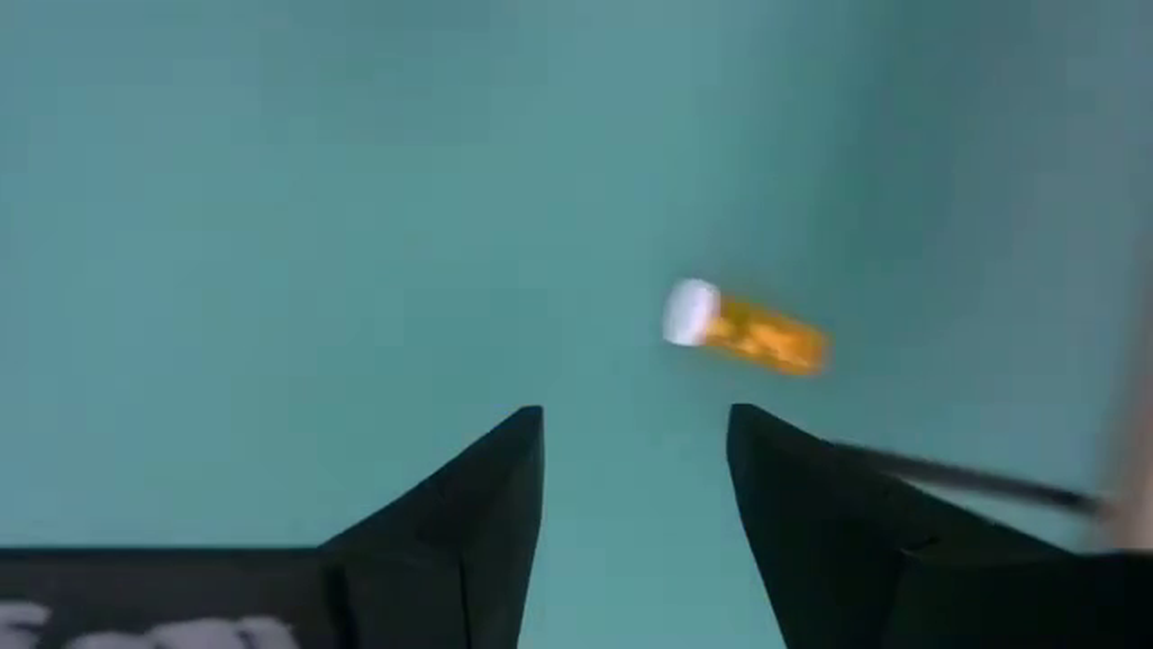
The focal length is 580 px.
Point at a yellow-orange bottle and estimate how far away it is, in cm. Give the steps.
Location: (714, 321)
Endpoints: (739, 355), (753, 304)
Size in the image = sqrt((753 - 739)**2 + (355 - 304)**2) = 53 px
Physical size ~ 2.3 cm
Depth = focal length * physical size / size in the image = 580 * 2.3 / 53 = 25.2 cm
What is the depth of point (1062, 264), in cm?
28.6
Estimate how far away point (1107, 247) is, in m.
0.290
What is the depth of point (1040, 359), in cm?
28.8
